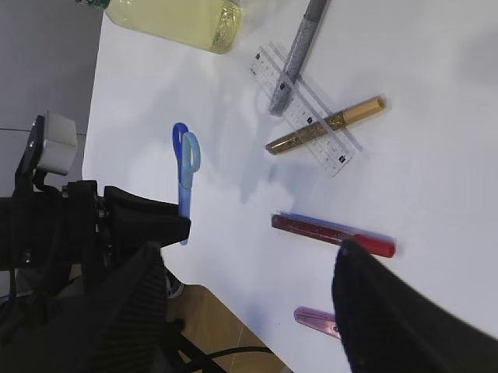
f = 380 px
Question: Along the gripper's pointing direction, how far is the fingertip plane from the bottle @ (x=201, y=23)?
Answer: The bottle @ (x=201, y=23): 359 mm.

Question: With depth held fixed, what translation aligns the gripper with the bottle @ (x=201, y=23)?
Answer: Just 44 mm to the left and 47 mm up.

